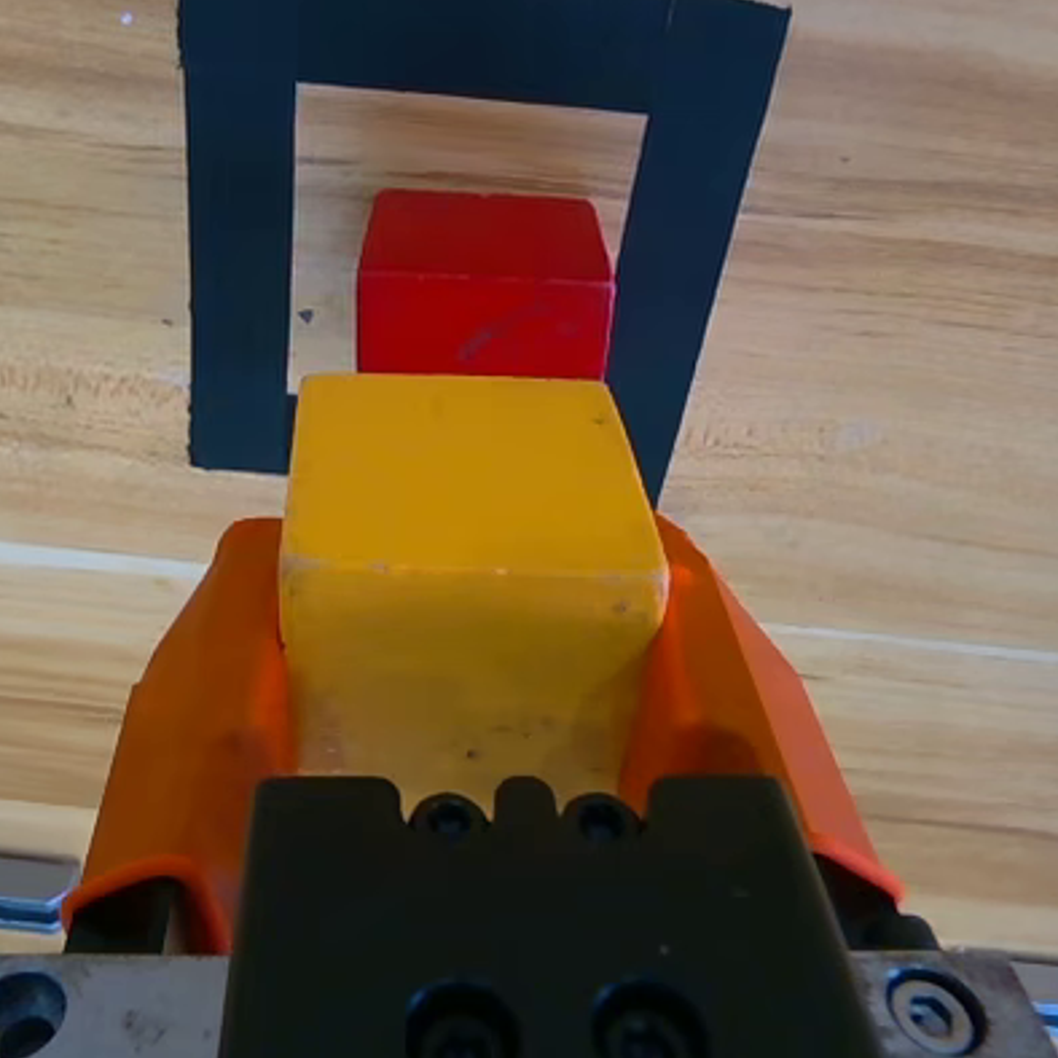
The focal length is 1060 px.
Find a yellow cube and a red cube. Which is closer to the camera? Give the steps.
Yellow cube: pixel (473, 543), depth ~ 12.1 cm
Red cube: pixel (484, 280), depth ~ 16.0 cm
Comparison: 12.1 < 16.0
Closer to the camera: yellow cube
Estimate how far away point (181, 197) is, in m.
0.197
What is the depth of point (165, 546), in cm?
24.2
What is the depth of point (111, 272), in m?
0.206
